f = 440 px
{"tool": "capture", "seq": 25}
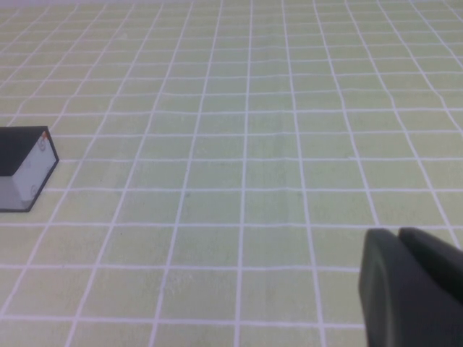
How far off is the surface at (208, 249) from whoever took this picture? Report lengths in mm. 305
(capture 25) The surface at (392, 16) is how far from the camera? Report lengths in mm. 593
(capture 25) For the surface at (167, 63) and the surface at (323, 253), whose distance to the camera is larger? surface at (167, 63)
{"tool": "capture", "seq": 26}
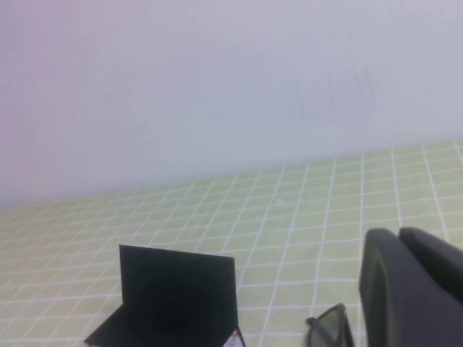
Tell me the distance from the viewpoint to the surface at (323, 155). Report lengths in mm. 778
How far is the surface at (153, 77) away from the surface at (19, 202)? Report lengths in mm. 512
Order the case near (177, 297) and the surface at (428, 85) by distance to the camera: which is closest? case near (177, 297)
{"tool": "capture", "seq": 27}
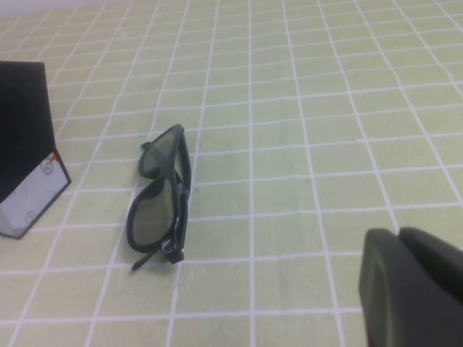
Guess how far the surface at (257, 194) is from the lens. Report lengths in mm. 334
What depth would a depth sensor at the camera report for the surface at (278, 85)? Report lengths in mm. 447
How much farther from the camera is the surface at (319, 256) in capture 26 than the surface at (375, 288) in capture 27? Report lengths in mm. 425
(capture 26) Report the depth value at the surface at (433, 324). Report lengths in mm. 60
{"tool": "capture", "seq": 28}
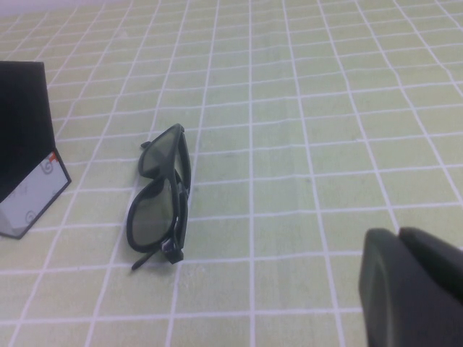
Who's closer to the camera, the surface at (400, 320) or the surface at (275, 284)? surface at (400, 320)
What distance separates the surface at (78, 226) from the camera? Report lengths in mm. 336
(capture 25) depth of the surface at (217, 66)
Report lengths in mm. 513
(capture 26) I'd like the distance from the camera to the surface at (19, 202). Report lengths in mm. 1067
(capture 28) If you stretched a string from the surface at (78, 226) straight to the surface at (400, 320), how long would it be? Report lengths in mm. 306
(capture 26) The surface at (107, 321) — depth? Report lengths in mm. 515
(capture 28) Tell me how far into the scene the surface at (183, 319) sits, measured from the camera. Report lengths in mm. 265
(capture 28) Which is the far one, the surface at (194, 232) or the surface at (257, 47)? surface at (257, 47)
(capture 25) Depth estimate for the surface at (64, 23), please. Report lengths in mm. 651
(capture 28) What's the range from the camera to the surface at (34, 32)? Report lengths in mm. 655
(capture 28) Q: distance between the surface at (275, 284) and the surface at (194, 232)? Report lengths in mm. 74
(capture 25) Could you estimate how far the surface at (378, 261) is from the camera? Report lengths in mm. 104
